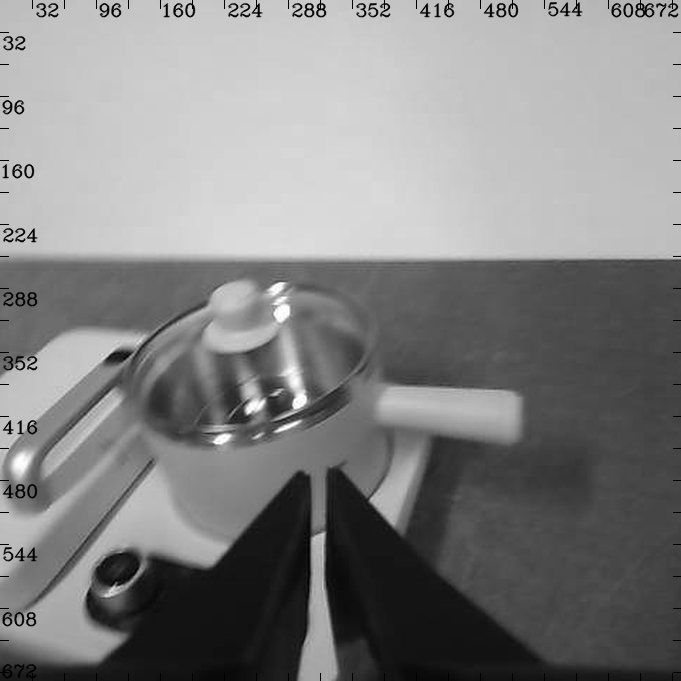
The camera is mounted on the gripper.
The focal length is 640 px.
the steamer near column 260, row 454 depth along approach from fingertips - 19 cm.
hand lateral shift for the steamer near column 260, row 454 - Left 3 cm.
